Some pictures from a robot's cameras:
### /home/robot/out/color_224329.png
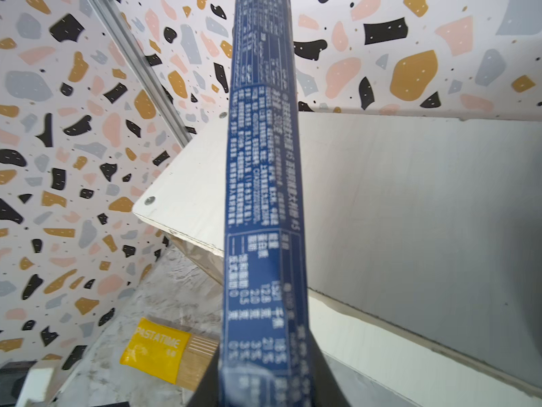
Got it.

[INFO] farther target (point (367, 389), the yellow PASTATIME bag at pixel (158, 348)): the yellow PASTATIME bag at pixel (158, 348)
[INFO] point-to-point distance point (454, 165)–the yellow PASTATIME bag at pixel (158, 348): 58.3cm
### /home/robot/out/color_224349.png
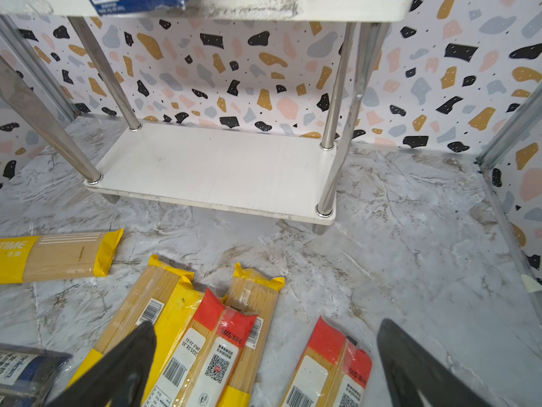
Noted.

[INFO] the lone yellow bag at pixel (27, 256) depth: 40.6cm
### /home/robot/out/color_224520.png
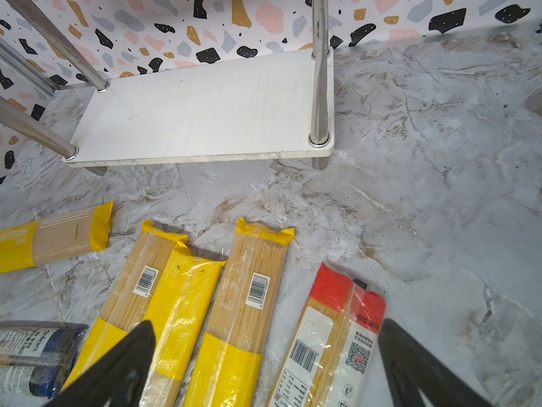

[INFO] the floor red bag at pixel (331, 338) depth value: 26.2cm
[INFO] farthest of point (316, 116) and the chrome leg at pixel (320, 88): point (316, 116)
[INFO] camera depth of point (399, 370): 8.2cm
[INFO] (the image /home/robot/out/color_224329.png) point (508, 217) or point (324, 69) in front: point (508, 217)
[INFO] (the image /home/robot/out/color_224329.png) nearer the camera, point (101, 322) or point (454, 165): point (454, 165)
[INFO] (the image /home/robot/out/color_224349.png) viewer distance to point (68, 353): 34.5cm
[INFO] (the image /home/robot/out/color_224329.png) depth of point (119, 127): 55.4cm
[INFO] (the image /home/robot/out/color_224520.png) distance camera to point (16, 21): 52.1cm
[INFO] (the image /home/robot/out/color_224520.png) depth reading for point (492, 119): 34.5cm
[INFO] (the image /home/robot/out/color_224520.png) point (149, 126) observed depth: 40.6cm
